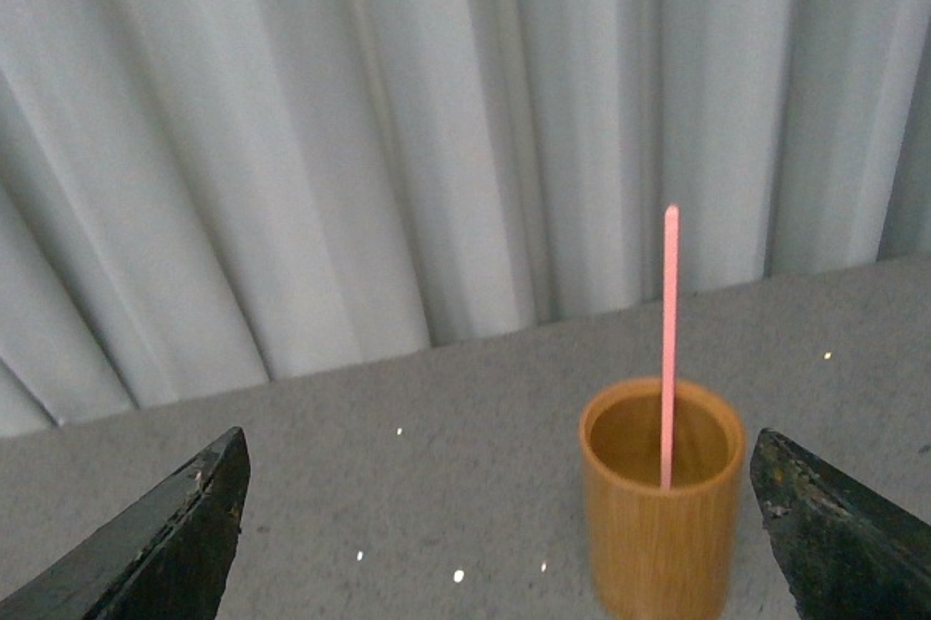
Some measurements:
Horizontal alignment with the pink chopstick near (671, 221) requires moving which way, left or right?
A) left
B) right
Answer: B) right
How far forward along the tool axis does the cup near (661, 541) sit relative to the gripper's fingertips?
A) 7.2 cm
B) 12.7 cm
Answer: B) 12.7 cm
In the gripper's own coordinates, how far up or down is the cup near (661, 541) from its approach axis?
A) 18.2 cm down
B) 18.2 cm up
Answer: A) 18.2 cm down
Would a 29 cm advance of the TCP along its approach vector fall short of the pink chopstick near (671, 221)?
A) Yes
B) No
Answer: B) No
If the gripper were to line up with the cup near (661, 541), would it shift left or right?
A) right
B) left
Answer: A) right
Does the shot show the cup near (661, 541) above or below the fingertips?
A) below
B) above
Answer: A) below
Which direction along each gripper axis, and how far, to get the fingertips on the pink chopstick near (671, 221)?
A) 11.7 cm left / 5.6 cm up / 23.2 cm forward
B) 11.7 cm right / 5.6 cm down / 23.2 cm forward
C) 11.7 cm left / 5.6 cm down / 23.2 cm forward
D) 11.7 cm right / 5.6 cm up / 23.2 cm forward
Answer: B) 11.7 cm right / 5.6 cm down / 23.2 cm forward
